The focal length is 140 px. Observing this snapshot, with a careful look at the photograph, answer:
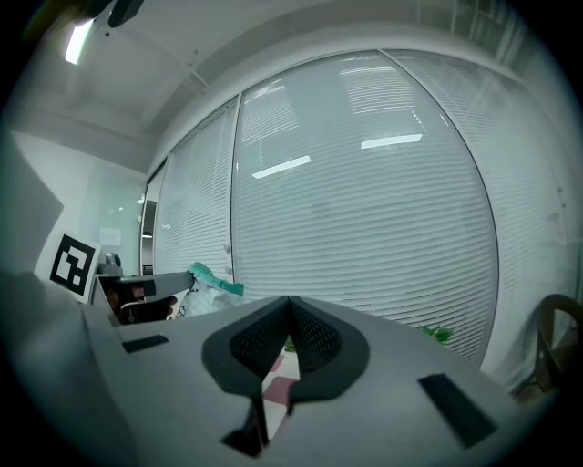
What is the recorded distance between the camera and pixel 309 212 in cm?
47.8

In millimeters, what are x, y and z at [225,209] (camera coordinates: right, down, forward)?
(-329, -107, 630)

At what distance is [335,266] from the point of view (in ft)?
1.398

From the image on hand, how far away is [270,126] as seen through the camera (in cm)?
59.8

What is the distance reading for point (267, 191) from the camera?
55.4 cm

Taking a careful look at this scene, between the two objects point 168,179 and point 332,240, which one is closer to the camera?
point 332,240

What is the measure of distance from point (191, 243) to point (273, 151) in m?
0.697

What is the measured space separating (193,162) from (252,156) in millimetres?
628

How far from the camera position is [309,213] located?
1.565ft

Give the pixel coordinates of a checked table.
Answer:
(278, 389)

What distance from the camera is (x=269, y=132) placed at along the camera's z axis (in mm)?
593

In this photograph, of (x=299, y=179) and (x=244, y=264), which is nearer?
(x=299, y=179)

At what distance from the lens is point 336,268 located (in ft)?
1.393

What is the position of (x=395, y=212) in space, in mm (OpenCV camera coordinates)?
(320, -57, 367)

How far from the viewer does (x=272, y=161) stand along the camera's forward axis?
22.11 inches

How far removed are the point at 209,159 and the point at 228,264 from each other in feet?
2.325

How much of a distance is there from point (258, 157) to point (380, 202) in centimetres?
55.2
